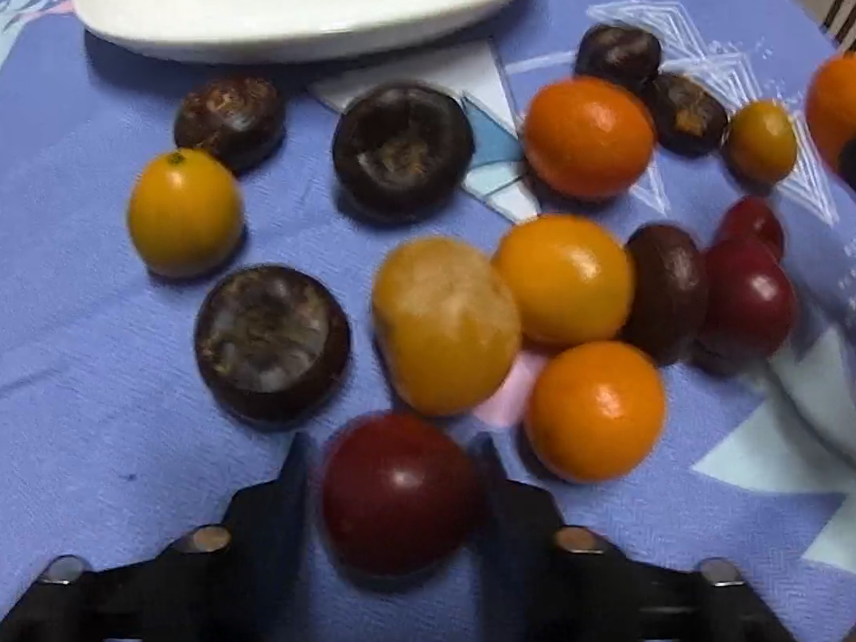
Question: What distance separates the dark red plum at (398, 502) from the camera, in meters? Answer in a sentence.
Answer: The distance from the camera to the dark red plum at (398, 502) is 0.094m.

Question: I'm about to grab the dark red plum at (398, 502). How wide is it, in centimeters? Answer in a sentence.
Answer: The true width of the dark red plum at (398, 502) is 3.5cm.

